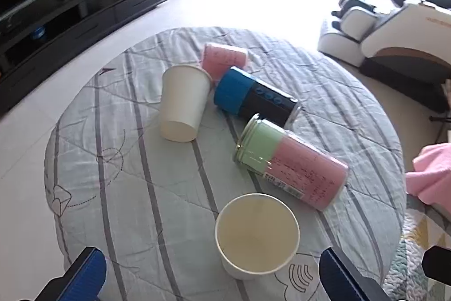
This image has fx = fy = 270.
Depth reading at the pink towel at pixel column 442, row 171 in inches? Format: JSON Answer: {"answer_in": 23.7}
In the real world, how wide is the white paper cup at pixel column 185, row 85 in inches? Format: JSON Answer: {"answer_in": 2.2}
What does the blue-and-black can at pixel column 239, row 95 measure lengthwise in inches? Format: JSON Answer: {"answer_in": 4.3}
